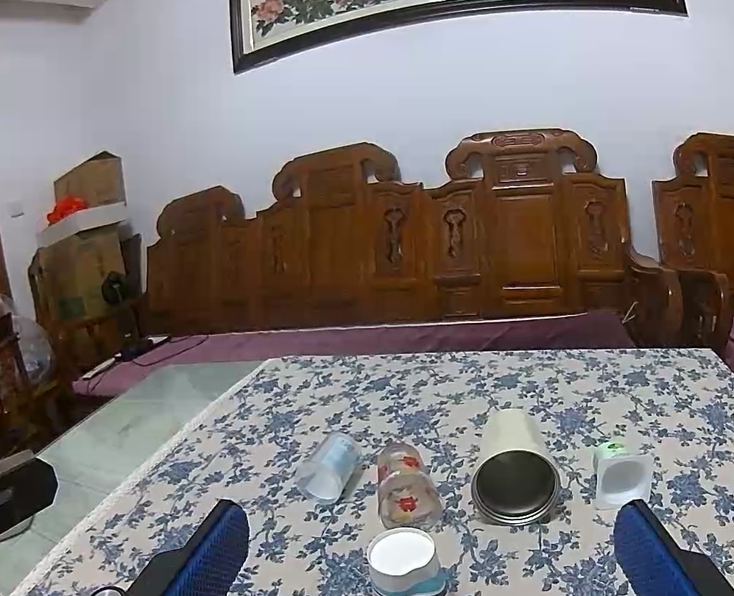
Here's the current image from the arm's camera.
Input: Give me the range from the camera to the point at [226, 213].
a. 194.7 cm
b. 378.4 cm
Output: a. 194.7 cm
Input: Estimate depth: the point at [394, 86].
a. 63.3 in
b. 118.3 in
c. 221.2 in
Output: a. 63.3 in
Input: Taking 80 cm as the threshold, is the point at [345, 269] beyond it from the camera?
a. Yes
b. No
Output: a. Yes
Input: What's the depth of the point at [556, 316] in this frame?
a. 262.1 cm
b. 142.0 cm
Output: b. 142.0 cm
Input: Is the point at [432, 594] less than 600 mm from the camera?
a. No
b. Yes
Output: b. Yes
